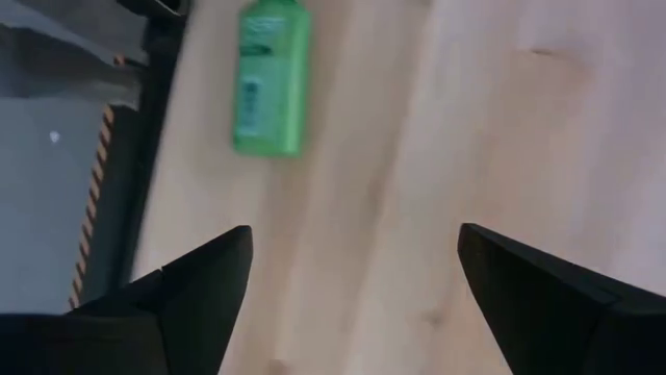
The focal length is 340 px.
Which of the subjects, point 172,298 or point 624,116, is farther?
point 624,116

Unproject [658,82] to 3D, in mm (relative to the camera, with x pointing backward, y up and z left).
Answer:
(-170, 52, -166)

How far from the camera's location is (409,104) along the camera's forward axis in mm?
185

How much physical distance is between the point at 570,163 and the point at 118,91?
0.850 feet

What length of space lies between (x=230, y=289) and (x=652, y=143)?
21.3 centimetres

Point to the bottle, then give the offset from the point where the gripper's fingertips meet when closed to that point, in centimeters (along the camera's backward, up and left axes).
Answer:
[273, 77], offset (-6.0, 7.2, 3.9)

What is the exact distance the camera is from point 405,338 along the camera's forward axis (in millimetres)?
185

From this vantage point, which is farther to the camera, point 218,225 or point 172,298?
point 218,225

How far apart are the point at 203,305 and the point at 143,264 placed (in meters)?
0.16

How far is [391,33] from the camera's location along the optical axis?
0.610 ft

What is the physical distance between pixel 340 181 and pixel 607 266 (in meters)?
0.14

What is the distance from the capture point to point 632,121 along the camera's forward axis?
17.1 cm

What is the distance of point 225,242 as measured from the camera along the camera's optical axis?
0.09m

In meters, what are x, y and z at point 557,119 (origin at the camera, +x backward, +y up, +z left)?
(-0.176, 0.034, -0.119)

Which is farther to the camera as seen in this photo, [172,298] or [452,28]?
[452,28]

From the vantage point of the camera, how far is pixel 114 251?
0.667ft

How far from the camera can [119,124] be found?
202 mm

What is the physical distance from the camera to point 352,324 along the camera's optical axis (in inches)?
7.43
